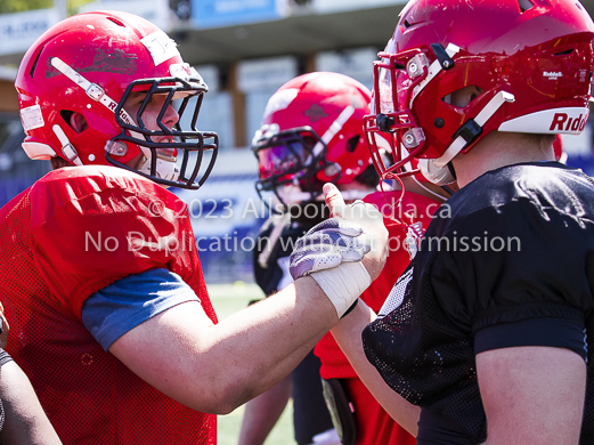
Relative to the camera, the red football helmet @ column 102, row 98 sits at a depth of 56 inches.
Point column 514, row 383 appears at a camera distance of 38 inches.
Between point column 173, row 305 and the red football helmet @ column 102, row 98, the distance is 16 inches.
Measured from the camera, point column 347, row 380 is 61 inches away.
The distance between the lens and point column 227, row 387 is 44 inches.
